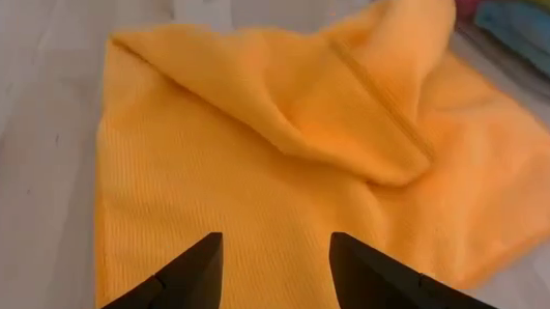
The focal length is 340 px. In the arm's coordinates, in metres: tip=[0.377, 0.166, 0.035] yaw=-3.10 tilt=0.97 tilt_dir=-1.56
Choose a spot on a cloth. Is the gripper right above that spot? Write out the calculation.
Cloth: at (544, 38)
Spot straight below the gripper: (268, 291)
Error right in the image ≈ 0.195 m
Error up in the image ≈ 0.172 m
Image right, in the arm's axes = (cos(yaw), sin(yaw)) = (cos(-3.10), sin(-3.10)) = (-0.999, -0.042)
Image up, in the arm's axes = (-sin(yaw), cos(yaw)) = (0.042, -0.999)
Move = error right × image right + error up × image up = 0.195 × (-0.999, -0.042) + 0.172 × (0.042, -0.999) = (-0.188, -0.180) m
Target = tip + move = (0.377, 0.166) + (-0.188, -0.180) = (0.189, -0.014) m
Length of the move = √((-0.188)² + (-0.180)²) = 0.260 m
Lined up (within 0.02 m)? 0.260 ≥ 0.02, so no
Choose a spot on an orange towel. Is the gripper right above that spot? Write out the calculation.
Orange towel: at (286, 137)
Spot straight below the gripper: (268, 291)
Error right in the image ≈ 0.009 m
Error up in the image ≈ 0.074 m
Image right, in the arm's axes = (cos(yaw), sin(yaw)) = (cos(-3.10), sin(-3.10)) = (-0.999, -0.042)
Image up, in the arm's axes = (-sin(yaw), cos(yaw)) = (0.042, -0.999)
Move = error right × image right + error up × image up = 0.009 × (-0.999, -0.042) + 0.074 × (0.042, -0.999) = (-0.006, -0.074) m
Target = tip + move = (0.377, 0.166) + (-0.006, -0.074) = (0.371, 0.092) m
Length of the move = √((-0.006)² + (-0.074)²) = 0.074 m
Lined up (within 0.02 m)? 0.074 ≥ 0.02, so no
